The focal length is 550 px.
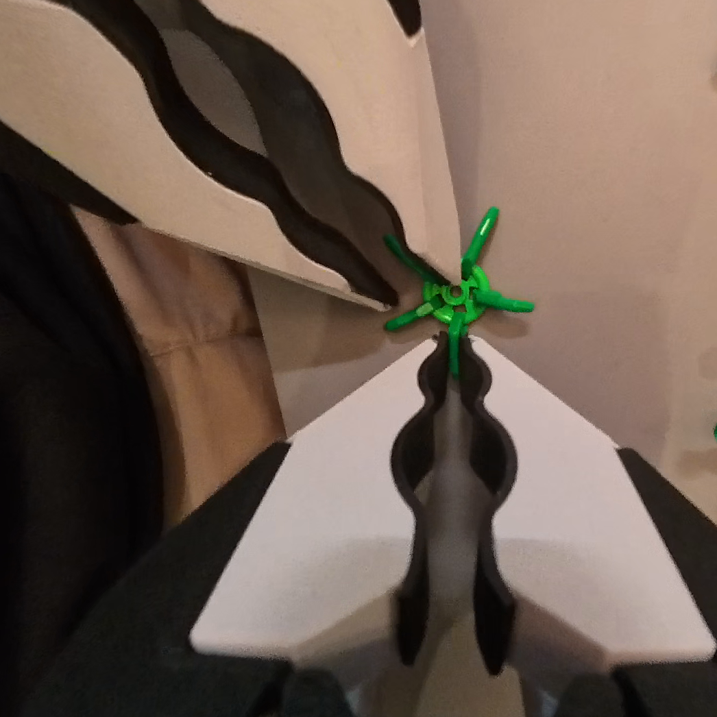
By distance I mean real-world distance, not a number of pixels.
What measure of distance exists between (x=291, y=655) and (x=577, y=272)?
0.116 meters

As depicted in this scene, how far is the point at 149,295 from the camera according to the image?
235 millimetres

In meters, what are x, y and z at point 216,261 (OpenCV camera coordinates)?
(-0.053, -0.038, 0.243)

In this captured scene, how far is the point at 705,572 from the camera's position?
0.064 meters

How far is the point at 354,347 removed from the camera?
0.566ft

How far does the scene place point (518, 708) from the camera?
17.9 cm

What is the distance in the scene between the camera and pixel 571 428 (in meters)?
0.092

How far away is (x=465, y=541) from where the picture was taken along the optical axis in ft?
0.566

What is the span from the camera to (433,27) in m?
0.142

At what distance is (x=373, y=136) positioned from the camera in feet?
0.359

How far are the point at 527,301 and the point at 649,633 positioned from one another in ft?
0.306

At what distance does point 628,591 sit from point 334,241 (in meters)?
0.106

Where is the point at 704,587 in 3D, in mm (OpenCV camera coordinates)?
(44, 29, 62)

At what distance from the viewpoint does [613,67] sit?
127 millimetres

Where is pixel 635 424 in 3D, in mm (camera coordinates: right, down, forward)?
(79, 19, 142)
